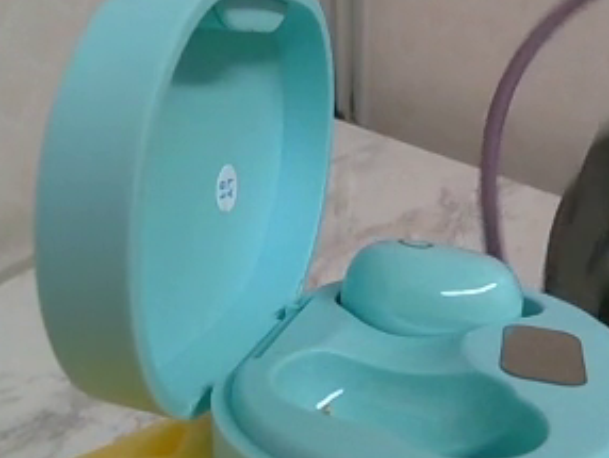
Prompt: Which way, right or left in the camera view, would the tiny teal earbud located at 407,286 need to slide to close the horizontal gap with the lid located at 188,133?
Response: left

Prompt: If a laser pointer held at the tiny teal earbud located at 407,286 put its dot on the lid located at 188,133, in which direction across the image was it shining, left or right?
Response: left

